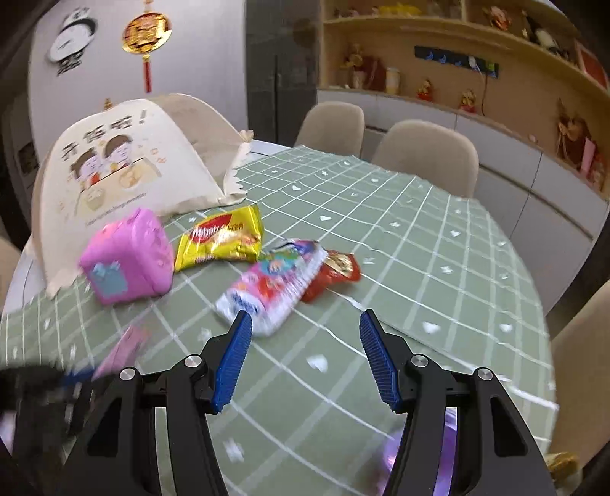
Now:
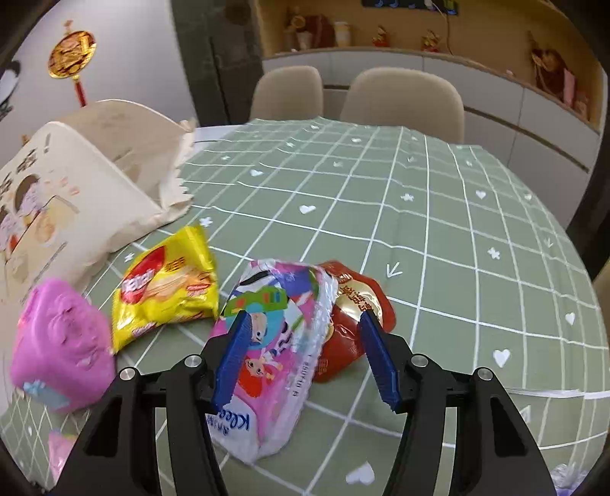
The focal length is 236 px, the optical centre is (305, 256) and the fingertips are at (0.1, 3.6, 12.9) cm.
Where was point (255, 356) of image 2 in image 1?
[272, 278]
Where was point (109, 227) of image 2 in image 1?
[182, 194]
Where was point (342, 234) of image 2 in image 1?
[343, 236]
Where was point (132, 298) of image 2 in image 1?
[199, 240]
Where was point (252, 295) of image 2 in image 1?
[280, 252]
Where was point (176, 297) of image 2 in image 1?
[233, 243]
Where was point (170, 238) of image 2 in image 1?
[235, 210]
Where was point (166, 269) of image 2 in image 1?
[228, 228]
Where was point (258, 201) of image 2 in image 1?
[293, 206]
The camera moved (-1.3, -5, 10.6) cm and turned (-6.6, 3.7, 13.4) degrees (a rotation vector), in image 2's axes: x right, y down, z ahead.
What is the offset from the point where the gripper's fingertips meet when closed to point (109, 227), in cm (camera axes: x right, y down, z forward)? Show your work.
Match in image 1: (182, 194)
Lens distortion: too large to triangulate
Depth ≈ 19.9 cm
Right of the camera ≈ -22.4 cm
Down from the camera ≈ -3.4 cm
Offset = (right, down, depth) - fingertips = (-22.4, -3.4, 19.9) - (0.1, 3.6, 12.9) = (-22.5, -7.0, 7.0) cm
Between the fingers? no
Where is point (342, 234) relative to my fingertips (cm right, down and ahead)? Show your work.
Match in image 1: (343, 236)
Lens distortion: small
Corrected for the turn = (343, 236) rotated by (6.6, -3.7, -13.4) degrees = (319, 202)
Parallax in y = 202 - 234 = -32 px
Pixels from centre = 202 - 256 = -54 px
Depth = (focal length · move down - pixels from centre · move ahead) / parallax = (236 · (-5) - (-54) · 10.6) / (-32) = (-1180 - (-572.4)) / (-32) = -607.6 / (-32) = 19.0 cm
Right of the camera = (x - centre x) · depth / focal length = (342 - 305) · 19.0 / 236 = 3.0 cm
Down from the camera = (y - centre y) · depth / focal length = (234 - 256) · 19.0 / 236 = -1.8 cm
Offset = (right, down, depth) - fingertips = (3.0, -1.8, 19.0) - (0.1, 3.6, 12.9) = (2.9, -5.4, 6.1) cm
Between the fingers? no
